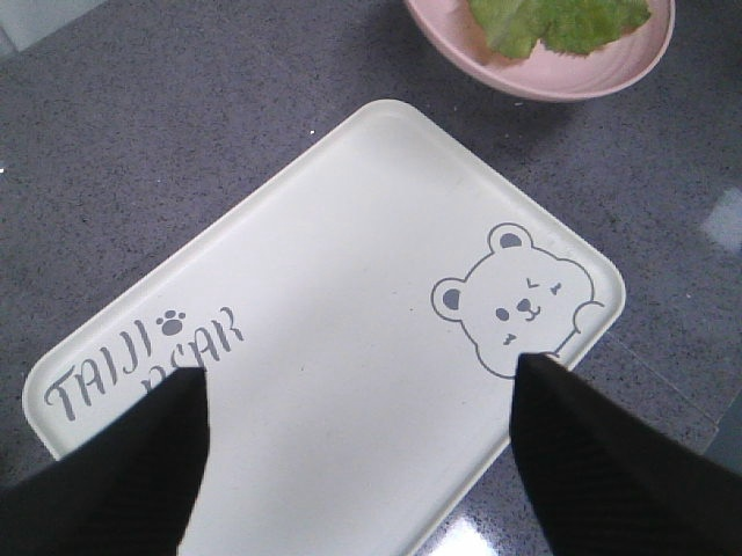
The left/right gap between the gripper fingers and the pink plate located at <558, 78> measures 17.1 cm right.
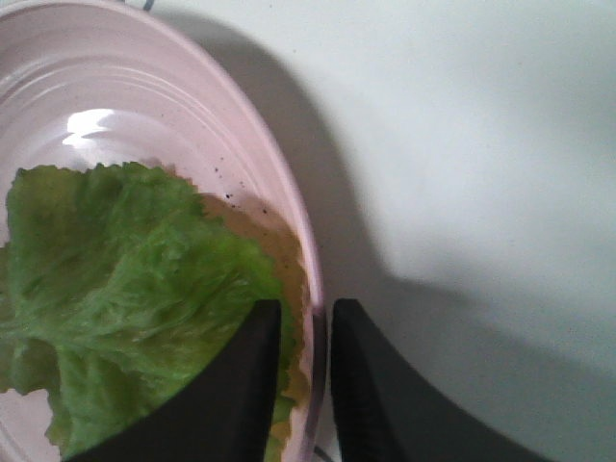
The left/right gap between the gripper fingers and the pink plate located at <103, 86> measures 7.2 cm left.
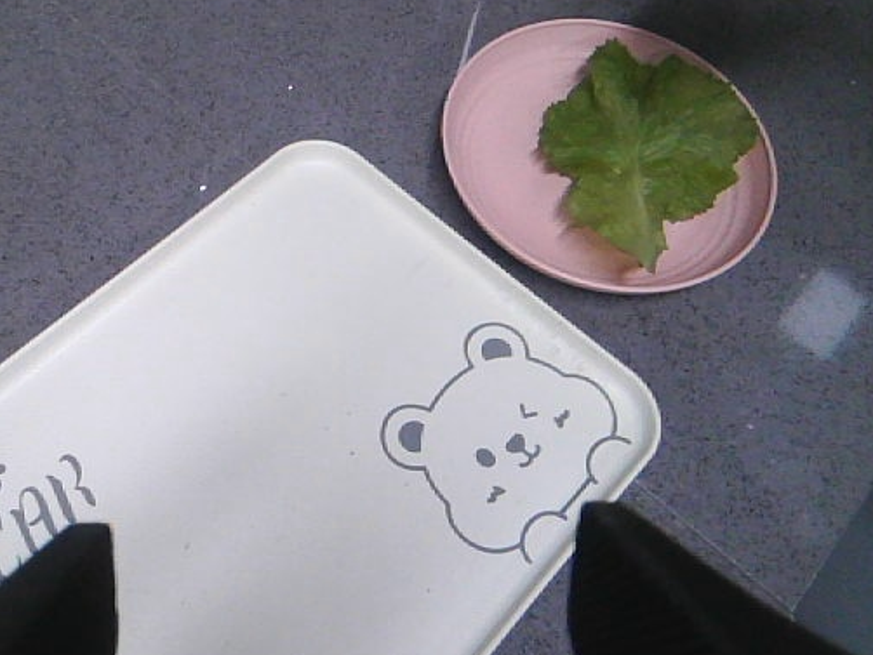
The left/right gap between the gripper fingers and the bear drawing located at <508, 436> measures 9.3 cm right.
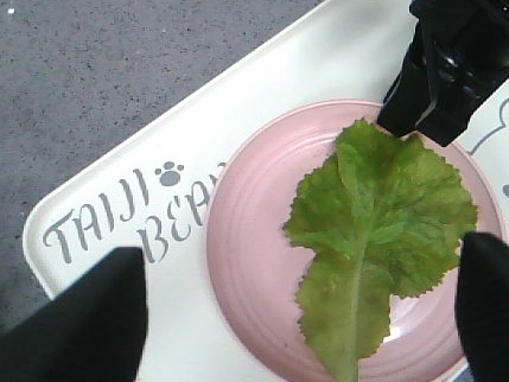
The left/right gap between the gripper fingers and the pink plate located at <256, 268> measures 2.5 cm left.
